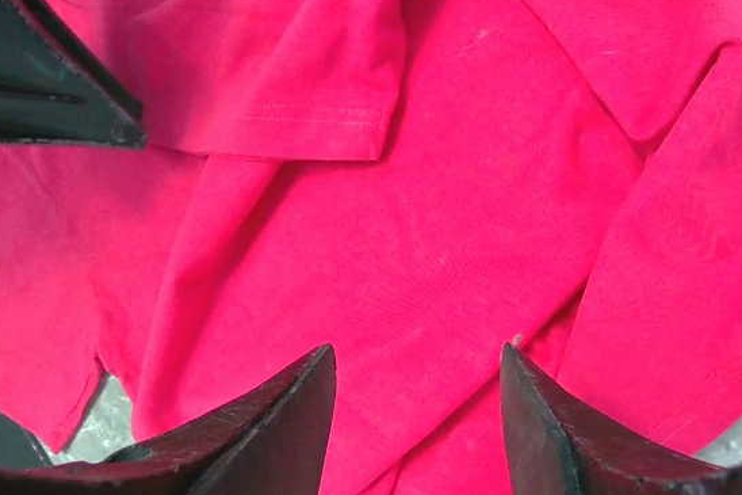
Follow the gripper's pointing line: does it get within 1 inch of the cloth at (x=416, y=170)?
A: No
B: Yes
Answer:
A
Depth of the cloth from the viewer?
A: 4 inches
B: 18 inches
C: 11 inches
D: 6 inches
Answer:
C
